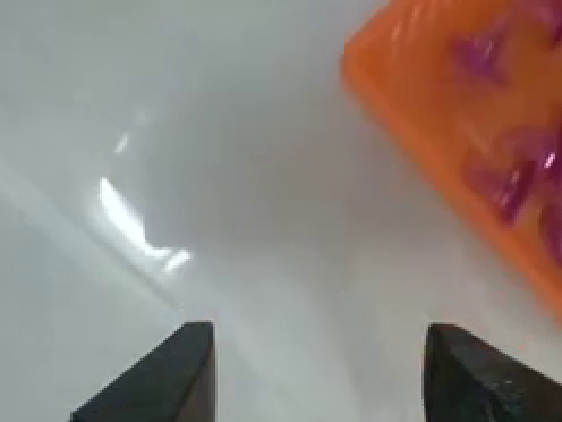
- Where along the depth axis is pixel 540,7, counting from the camera (inches)?
- around 9.3in
- Distance from pixel 325,223 to pixel 520,259 (inches)?
- around 2.7in
- Quick one: pixel 173,207 or pixel 520,259, which is farther out from the camera?
- pixel 173,207
- What is the distance between pixel 19,98 and pixel 173,207, measured point to point (inches)?
- around 2.4in
- Does pixel 520,35 lie beyond 6in of the camera? Answer yes or no.
- yes
